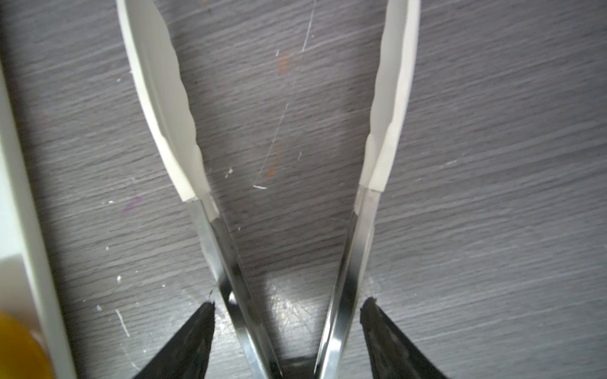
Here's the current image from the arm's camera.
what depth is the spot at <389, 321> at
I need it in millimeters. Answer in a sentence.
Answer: The spot at <389, 321> lies at roughly 78 mm from the camera.
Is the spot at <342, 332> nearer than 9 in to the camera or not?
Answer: Yep.
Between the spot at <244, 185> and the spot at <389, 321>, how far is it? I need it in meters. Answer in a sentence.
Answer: The segment joining the spot at <389, 321> and the spot at <244, 185> has a length of 0.086 m.
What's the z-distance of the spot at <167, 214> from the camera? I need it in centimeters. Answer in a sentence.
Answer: From the viewpoint of this photo, the spot at <167, 214> is 11.7 cm away.
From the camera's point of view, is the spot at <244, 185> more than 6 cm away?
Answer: Yep.
